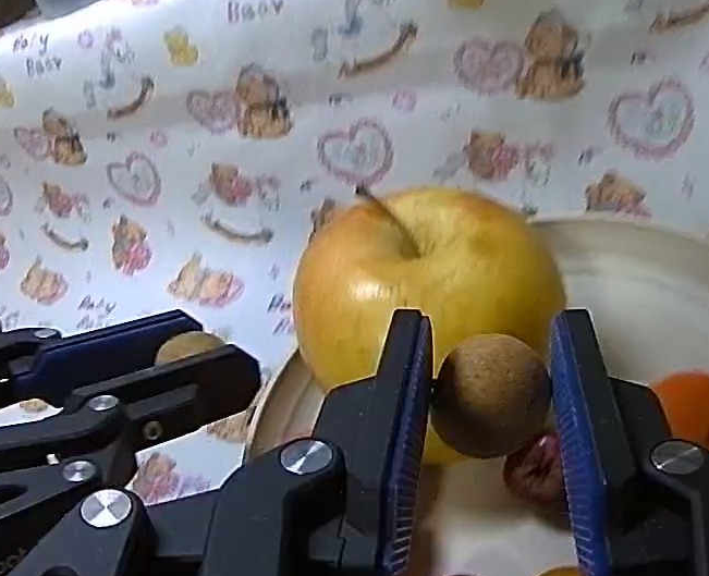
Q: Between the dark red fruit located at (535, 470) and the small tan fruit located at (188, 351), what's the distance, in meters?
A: 0.105 meters
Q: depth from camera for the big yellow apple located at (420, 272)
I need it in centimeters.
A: 19.1 centimeters
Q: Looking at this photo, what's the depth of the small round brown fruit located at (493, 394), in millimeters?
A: 114 millimeters
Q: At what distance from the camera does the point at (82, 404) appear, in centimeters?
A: 15.1 centimeters
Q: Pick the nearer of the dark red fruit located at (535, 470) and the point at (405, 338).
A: The point at (405, 338)
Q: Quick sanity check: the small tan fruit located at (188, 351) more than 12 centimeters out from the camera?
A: Yes
